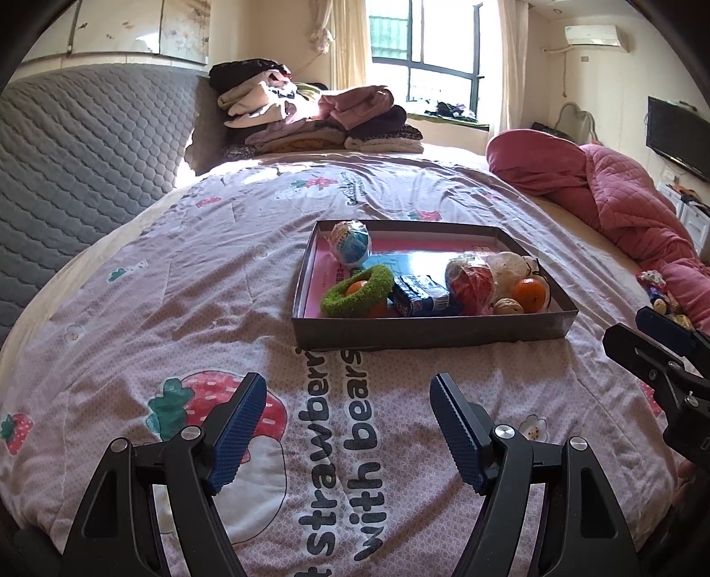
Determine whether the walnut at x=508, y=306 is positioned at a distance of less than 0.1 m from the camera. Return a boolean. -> False
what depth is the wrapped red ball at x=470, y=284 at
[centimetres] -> 24.5 cm
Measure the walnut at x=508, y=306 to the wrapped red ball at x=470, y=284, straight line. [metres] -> 0.045 m
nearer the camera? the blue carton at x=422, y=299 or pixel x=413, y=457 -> Pixel x=413, y=457
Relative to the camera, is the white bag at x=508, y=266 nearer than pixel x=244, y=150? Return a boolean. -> True
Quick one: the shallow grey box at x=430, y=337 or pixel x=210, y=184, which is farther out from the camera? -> Pixel x=210, y=184
